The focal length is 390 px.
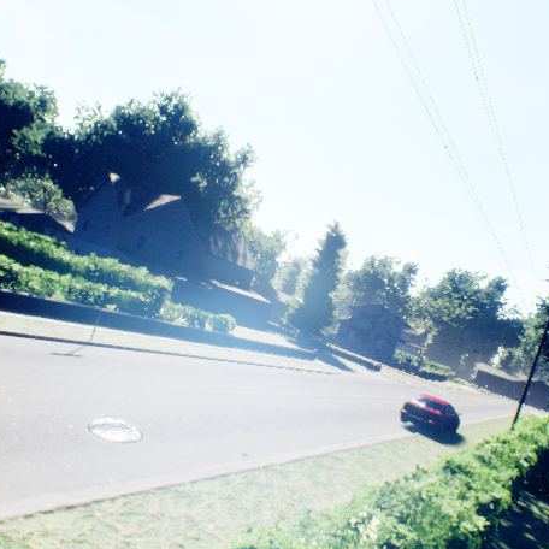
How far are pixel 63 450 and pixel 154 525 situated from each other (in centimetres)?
244

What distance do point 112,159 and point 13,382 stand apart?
4914 centimetres

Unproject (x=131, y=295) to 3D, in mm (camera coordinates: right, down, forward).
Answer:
(-7181, 1152, 19389)

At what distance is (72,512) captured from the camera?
485 centimetres

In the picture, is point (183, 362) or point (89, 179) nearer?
point (183, 362)

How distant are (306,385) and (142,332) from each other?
8857mm

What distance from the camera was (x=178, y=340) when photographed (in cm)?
2050

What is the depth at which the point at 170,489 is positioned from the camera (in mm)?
6103

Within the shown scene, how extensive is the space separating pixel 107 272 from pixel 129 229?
16724 mm

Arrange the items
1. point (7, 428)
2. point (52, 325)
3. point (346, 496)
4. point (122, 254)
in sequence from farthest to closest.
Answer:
point (122, 254) > point (52, 325) > point (346, 496) > point (7, 428)

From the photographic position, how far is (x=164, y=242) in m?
42.6

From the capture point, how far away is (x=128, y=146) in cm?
5722

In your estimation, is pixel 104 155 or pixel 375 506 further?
pixel 104 155

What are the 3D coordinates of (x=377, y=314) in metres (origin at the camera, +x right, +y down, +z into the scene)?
(20.57, 8.40, 76.49)

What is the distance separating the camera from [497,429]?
27157mm

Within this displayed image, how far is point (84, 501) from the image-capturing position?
5138mm

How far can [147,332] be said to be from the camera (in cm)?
1957

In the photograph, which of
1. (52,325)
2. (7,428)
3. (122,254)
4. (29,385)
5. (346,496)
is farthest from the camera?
(122,254)

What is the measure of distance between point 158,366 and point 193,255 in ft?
107

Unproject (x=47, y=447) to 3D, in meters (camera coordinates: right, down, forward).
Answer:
(-3.91, 2.99, 6.39)

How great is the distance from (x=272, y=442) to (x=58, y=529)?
636 centimetres

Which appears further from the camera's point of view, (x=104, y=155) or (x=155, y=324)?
(x=104, y=155)

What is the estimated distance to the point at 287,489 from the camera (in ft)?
24.3
